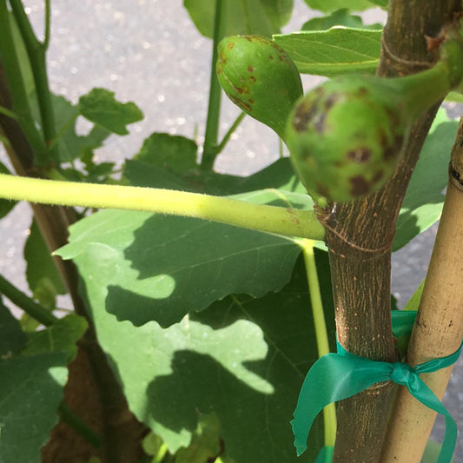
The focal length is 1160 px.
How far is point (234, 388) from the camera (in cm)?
53.0
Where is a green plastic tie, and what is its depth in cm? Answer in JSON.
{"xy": [356, 380], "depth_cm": 39.2}
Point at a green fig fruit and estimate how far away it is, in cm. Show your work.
Pixel: (359, 129)
Opposite edges: (298, 173), (447, 65)
Size in the image = √((447 − 298)² + (173 − 65)²) = 184 px
Physical size ≈ 4.2 cm
Distance from the camera = focal length × physical size / size in the image = 1160 × 4.2 / 184 = 26.5 cm
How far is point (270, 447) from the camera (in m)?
0.528
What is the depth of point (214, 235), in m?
0.490
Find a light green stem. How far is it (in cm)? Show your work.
Pixel: (319, 333)
Opposite edges: (307, 239), (333, 446)
Size in the image = √((333 − 307)² + (446 − 239)²) = 209 px
Physical size ≈ 8.5 cm
Distance from the camera = focal length × physical size / size in the image = 1160 × 8.5 / 209 = 47.2 cm
